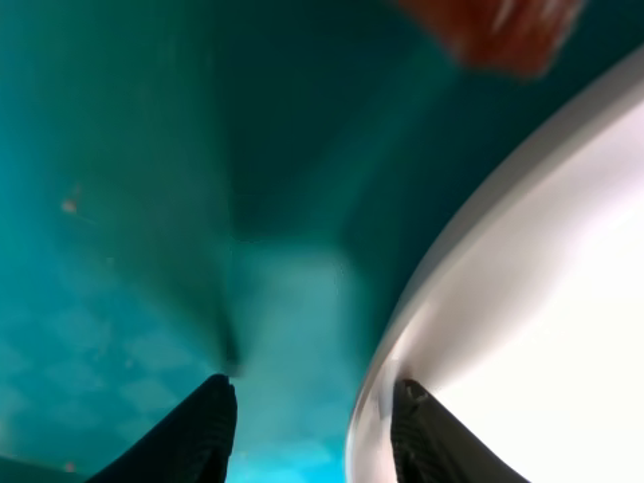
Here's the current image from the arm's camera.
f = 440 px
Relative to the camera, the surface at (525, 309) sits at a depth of 0.08 m.
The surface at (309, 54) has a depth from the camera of 0.06 m.
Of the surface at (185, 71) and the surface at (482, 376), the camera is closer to the surface at (185, 71).
